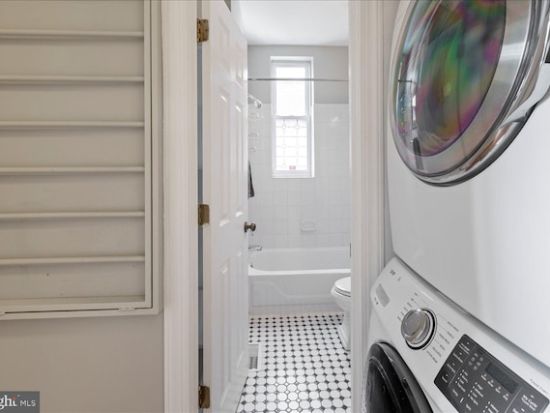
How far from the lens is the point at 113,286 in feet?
4.01

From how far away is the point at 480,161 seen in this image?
1.76 feet

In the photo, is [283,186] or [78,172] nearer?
[78,172]

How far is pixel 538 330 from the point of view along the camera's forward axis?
423mm

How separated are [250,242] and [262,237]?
13cm

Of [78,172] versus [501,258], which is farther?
[78,172]

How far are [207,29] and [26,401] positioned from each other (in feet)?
4.85

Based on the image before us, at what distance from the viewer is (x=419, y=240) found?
78 centimetres

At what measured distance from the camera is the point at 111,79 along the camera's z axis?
1.16 meters

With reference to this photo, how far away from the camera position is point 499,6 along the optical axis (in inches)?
19.5

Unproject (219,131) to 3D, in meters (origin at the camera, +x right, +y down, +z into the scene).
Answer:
(-0.23, -0.31, 1.40)

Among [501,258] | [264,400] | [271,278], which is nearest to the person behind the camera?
[501,258]

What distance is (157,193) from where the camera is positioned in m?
1.16

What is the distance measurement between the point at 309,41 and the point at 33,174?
304 cm

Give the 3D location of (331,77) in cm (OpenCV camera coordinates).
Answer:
(60, -139, 361)

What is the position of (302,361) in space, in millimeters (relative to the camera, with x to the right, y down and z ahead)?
(171, 972, 2110)

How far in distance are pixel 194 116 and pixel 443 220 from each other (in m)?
0.89

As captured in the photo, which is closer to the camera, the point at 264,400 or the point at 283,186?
the point at 264,400

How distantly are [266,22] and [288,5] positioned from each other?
1.14 ft

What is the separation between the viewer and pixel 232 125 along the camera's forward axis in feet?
5.27

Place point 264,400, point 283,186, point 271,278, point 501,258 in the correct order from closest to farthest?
1. point 501,258
2. point 264,400
3. point 271,278
4. point 283,186

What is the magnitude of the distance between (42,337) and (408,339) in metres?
1.23

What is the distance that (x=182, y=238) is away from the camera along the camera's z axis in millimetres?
1198
